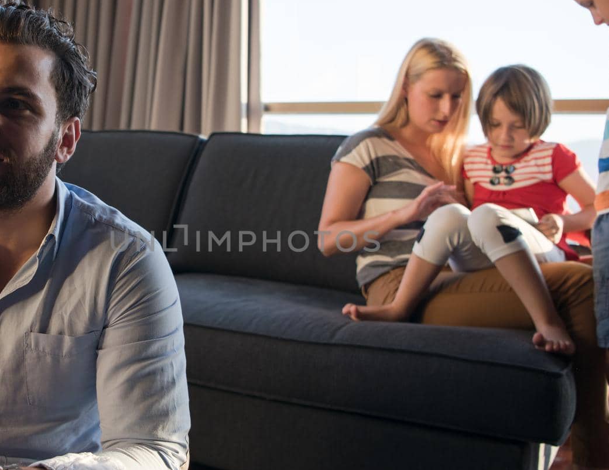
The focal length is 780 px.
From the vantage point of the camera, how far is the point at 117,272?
996mm

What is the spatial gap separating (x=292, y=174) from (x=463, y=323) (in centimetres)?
84

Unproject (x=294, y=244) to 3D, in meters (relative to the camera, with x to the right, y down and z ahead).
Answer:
(-0.03, 0.03, 2.35)

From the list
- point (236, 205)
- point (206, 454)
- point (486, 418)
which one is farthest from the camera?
point (236, 205)

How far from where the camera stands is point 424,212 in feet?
6.27

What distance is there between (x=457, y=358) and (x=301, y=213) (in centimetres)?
92

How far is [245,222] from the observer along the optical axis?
7.96 feet

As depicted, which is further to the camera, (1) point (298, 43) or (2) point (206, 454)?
(1) point (298, 43)

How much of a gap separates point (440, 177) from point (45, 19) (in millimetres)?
1274

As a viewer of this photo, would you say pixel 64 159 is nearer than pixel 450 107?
Yes

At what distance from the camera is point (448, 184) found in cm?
212

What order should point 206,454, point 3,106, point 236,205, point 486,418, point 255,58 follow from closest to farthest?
point 3,106
point 486,418
point 206,454
point 236,205
point 255,58

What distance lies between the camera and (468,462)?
1550 mm

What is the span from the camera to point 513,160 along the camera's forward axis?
2.13 metres

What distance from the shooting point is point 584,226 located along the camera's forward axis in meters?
2.09

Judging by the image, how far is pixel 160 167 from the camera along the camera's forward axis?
2606 mm

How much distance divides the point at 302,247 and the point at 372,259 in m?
0.38

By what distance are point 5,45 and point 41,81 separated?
0.21 ft

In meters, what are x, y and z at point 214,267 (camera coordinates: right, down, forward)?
(-0.28, 0.10, 2.46)

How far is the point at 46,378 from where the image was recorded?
3.20ft

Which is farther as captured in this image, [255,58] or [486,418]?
[255,58]

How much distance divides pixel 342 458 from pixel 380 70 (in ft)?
6.92

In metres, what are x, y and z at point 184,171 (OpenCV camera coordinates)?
(-0.40, -0.21, 2.62)
